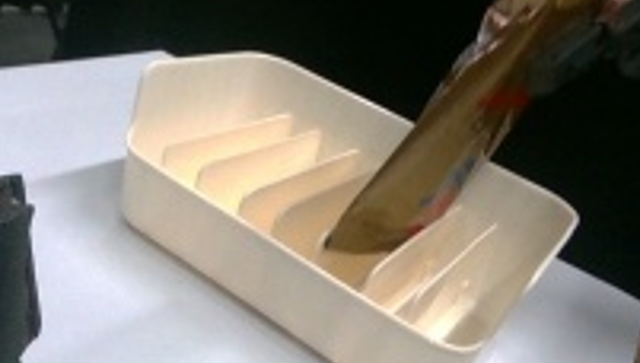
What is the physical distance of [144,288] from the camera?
1.175ft

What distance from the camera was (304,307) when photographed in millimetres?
340

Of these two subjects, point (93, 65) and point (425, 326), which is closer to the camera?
point (425, 326)

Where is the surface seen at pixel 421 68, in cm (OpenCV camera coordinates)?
(18.6, -20.8, 127.8)

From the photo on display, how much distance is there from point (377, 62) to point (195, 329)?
103.5cm

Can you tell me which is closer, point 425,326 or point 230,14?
point 425,326

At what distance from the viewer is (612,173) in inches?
42.09

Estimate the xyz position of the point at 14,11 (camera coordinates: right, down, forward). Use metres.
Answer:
(-1.180, -0.658, 2.634)

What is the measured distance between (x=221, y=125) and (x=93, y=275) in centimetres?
14.6

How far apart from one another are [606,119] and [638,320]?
616 millimetres

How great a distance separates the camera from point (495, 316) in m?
0.41

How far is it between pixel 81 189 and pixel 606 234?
901mm

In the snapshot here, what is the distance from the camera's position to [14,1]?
260.1 centimetres

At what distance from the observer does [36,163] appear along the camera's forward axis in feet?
1.42

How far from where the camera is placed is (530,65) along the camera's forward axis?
0.32 metres

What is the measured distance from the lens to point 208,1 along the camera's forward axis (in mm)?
1462

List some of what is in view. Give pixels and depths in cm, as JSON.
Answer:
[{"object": "tray", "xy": [265, 230], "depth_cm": 35.9}, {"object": "packet", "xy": [491, 87], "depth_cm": 32.4}]

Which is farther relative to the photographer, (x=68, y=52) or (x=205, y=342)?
(x=68, y=52)
